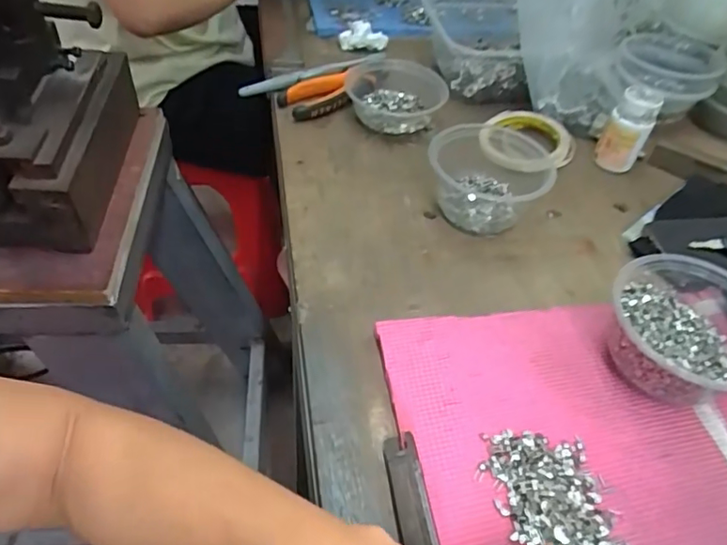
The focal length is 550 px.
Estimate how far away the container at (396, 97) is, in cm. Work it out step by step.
Opposite edges: (345, 90), (449, 90)
True size ≈ 12.1 cm
Size in pixels = 449 - 345 = 104 px
Distance = focal length * true size / size in pixels = 550 * 12.1 / 104 = 64.0 cm
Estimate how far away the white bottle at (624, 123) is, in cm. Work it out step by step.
Opposite edges: (650, 88), (608, 171)
True size ≈ 10.1 cm
Size in pixels = sqrt((650 - 608)^2 + (171 - 88)^2) = 93 px
Distance = focal length * true size / size in pixels = 550 * 10.1 / 93 = 59.7 cm
